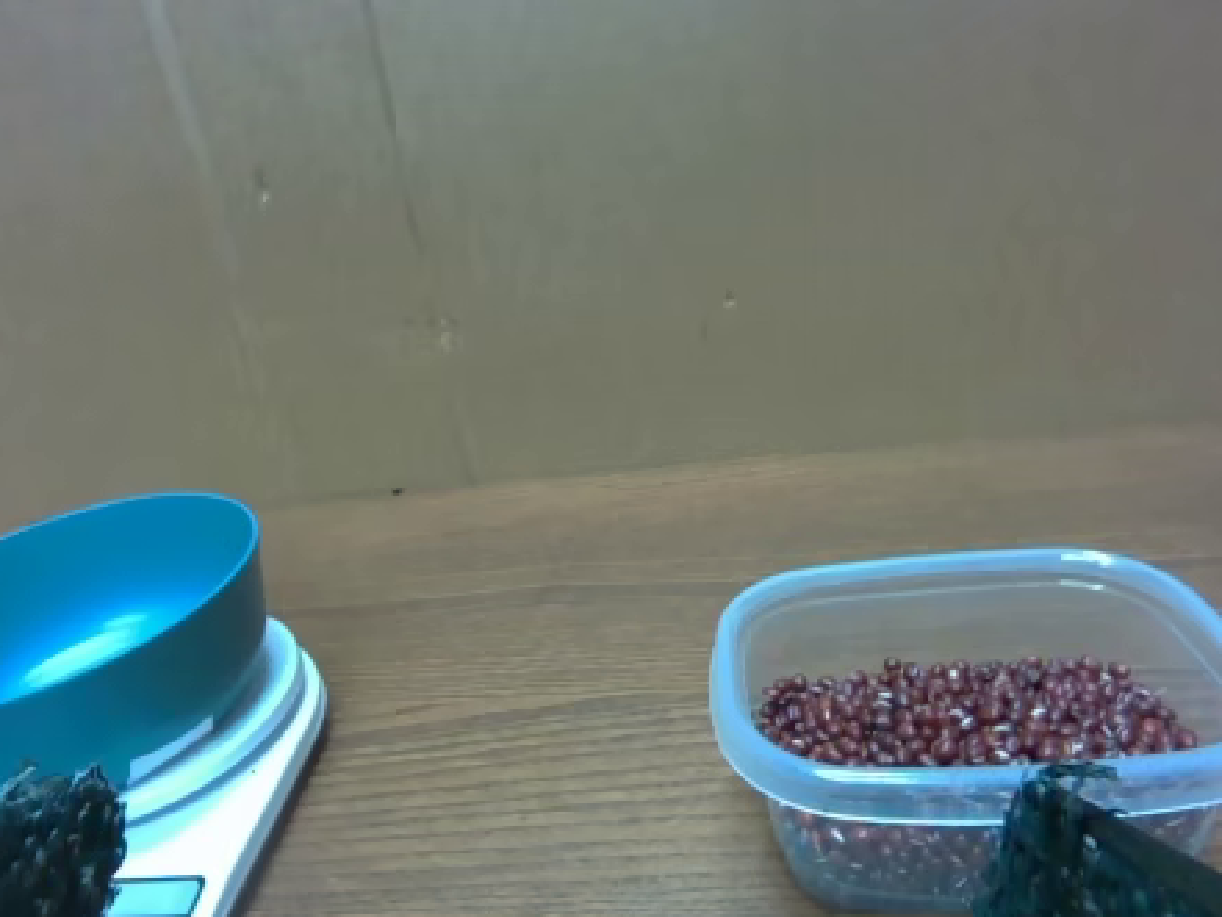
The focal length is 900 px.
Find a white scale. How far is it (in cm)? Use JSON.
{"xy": [214, 785], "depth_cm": 35.7}
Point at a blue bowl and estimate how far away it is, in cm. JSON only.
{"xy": [65, 646], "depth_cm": 42.8}
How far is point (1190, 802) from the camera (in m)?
0.231
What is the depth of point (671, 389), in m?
0.604
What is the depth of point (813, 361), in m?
0.583
